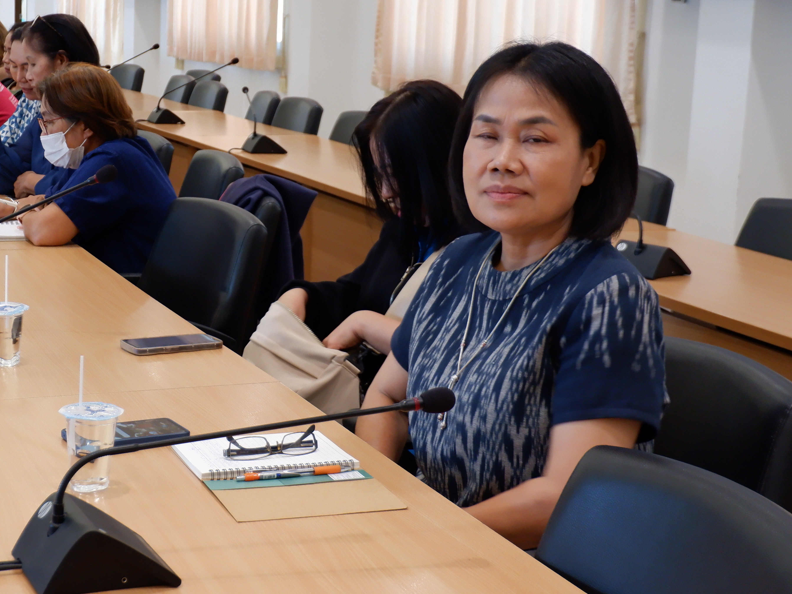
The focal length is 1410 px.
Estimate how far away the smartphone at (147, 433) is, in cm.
190.1
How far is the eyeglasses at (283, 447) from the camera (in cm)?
184.1
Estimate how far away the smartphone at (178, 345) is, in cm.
238.7
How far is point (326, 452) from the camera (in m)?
1.83
